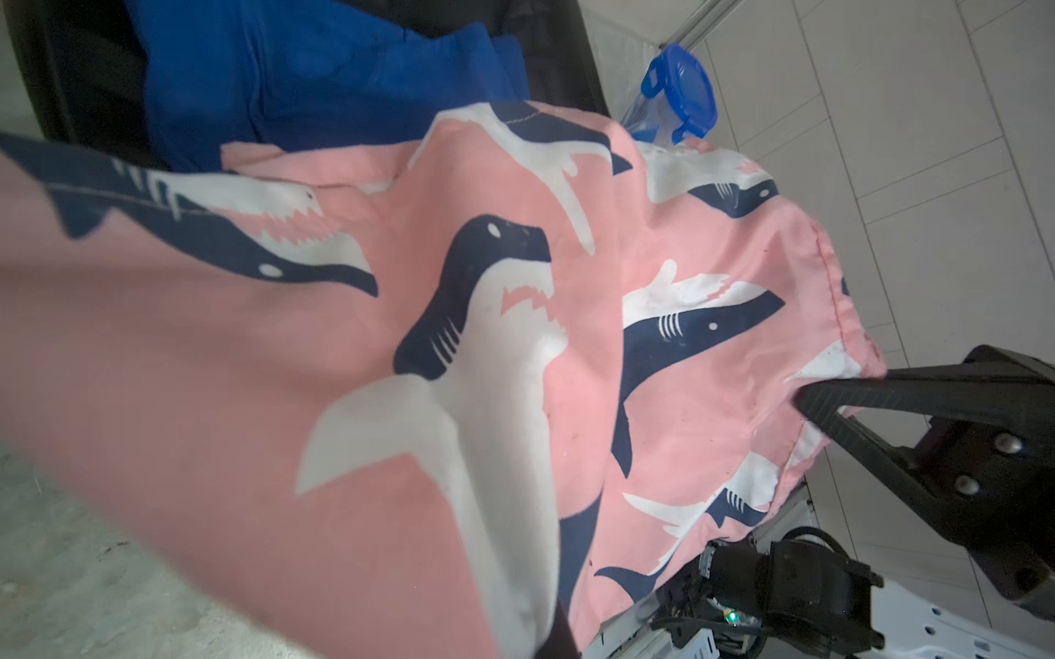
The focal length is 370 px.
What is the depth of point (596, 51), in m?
0.547
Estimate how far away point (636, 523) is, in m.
0.182
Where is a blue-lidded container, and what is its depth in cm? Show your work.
Location: (672, 111)
Opposite edges: (641, 84), (716, 121)
Span in pixels = √((716 - 641)² + (121 - 84)²) = 84 px
Real span ≈ 8.3 cm
Depth = focal length × real span / span in pixels = 370 × 8.3 / 84 = 36.6 cm
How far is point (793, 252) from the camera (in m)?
0.187
